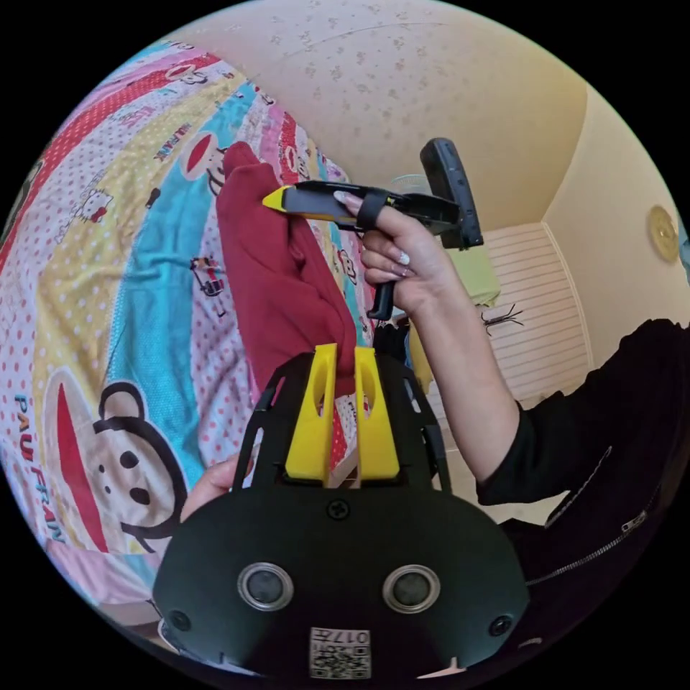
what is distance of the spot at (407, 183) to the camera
The distance from the camera to the spot at (407, 183) is 97.6 cm.
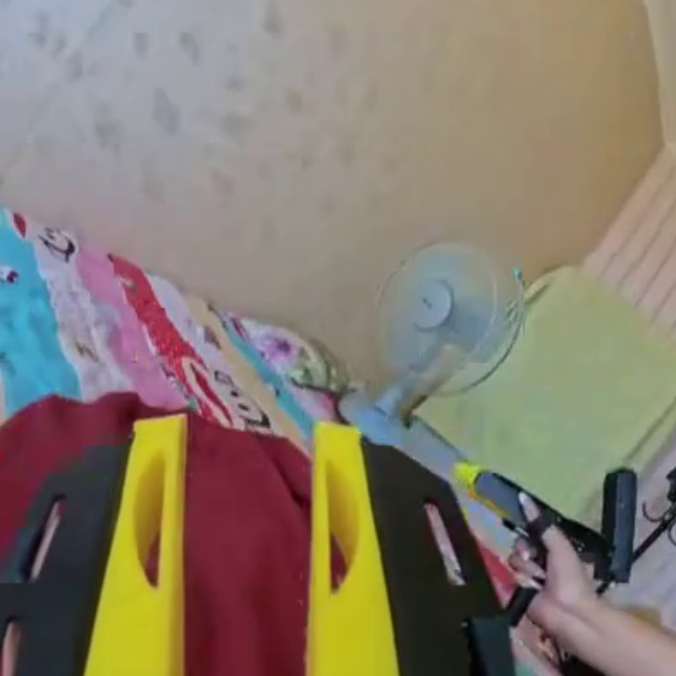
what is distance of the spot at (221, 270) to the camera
The distance from the camera to the spot at (221, 270) is 134.6 cm.
